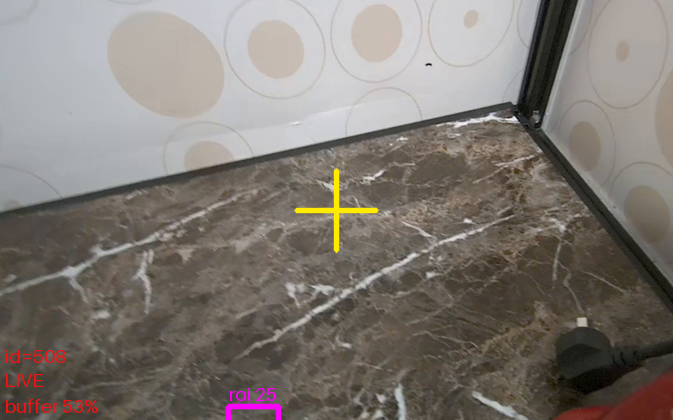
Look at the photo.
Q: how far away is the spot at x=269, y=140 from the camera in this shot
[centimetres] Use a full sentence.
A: The range from the camera to the spot at x=269, y=140 is 50.8 cm.
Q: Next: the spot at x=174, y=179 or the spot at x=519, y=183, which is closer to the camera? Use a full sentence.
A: Between the spot at x=174, y=179 and the spot at x=519, y=183, the one more in the foreground is the spot at x=519, y=183.
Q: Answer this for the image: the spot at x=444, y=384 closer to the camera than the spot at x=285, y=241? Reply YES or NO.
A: YES
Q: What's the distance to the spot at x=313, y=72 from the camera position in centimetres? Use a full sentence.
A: Relative to the camera, the spot at x=313, y=72 sits at a depth of 46.3 cm.
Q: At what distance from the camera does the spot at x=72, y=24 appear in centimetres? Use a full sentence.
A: The spot at x=72, y=24 has a depth from the camera of 40.7 cm.
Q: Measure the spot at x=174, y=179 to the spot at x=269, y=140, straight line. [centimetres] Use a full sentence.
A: The segment joining the spot at x=174, y=179 and the spot at x=269, y=140 has a length of 11.7 cm.
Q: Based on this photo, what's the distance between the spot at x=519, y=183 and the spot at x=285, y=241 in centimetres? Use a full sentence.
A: A string stretched from the spot at x=519, y=183 to the spot at x=285, y=241 would measure 24.9 cm.
